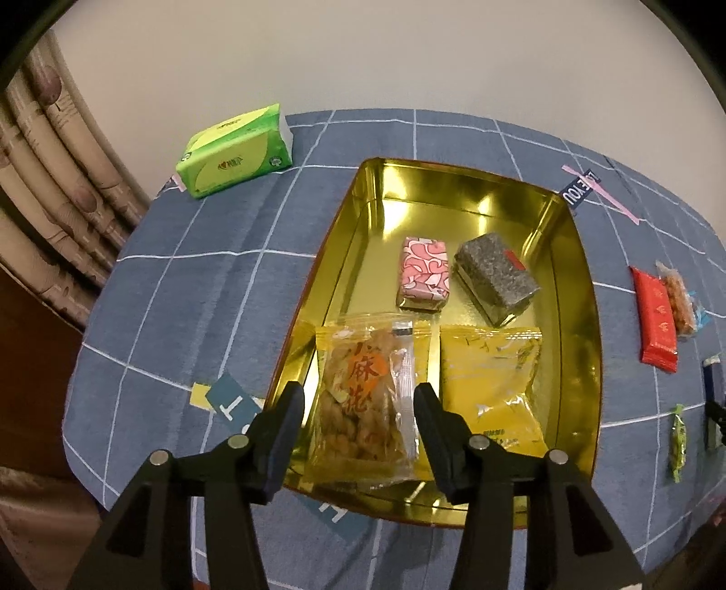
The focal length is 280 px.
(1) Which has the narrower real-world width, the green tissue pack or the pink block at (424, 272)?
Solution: the pink block
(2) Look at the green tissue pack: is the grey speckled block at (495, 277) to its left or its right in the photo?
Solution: right
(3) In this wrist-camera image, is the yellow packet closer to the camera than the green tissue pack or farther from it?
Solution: closer
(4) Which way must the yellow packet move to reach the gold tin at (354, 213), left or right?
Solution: left
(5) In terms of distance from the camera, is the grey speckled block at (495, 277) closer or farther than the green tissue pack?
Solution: closer
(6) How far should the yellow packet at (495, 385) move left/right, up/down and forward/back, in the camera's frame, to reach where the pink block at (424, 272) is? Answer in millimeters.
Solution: left 37 millimetres, up 69 millimetres, forward 31 millimetres
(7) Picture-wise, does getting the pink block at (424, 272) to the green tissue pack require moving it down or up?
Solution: up
